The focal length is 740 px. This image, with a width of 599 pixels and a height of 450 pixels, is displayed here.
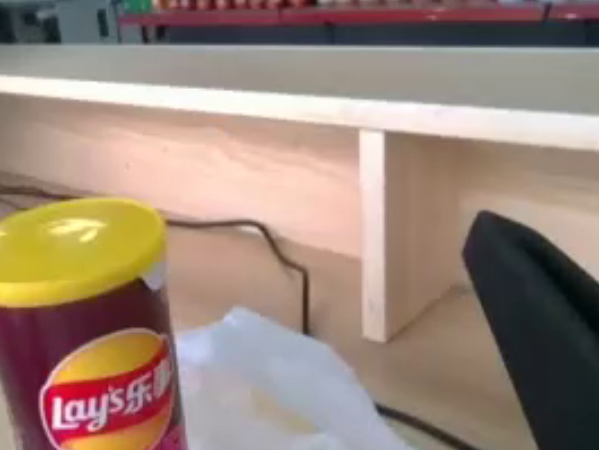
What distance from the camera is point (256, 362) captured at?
36.5 centimetres

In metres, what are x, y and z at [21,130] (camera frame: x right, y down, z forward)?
(-0.345, -0.121, 0.880)

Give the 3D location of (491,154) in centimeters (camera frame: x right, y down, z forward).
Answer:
(12.4, -4.6, 54.1)

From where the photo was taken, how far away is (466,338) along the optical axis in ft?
1.825

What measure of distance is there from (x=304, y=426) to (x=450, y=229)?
0.268m

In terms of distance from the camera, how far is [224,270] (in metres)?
0.670

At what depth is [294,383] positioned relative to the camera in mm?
348

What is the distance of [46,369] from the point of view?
0.214 m

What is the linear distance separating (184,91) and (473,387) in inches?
11.63

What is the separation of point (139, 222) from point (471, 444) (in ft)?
0.939

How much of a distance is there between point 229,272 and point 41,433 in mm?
448

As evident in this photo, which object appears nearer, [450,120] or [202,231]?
[450,120]

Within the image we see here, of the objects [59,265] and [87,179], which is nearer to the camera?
[59,265]

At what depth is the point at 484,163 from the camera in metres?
0.547

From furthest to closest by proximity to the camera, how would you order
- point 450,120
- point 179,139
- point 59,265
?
1. point 179,139
2. point 450,120
3. point 59,265

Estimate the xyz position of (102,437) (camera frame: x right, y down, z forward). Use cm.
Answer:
(-6.3, 6.9, 22.9)

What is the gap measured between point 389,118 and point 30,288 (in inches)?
12.30

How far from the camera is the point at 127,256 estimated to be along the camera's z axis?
22.0 centimetres

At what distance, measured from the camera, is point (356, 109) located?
48.9 centimetres

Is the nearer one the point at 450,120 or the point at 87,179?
the point at 450,120

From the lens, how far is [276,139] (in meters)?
0.666

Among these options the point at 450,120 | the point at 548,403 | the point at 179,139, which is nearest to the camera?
the point at 548,403

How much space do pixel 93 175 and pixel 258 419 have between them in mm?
541
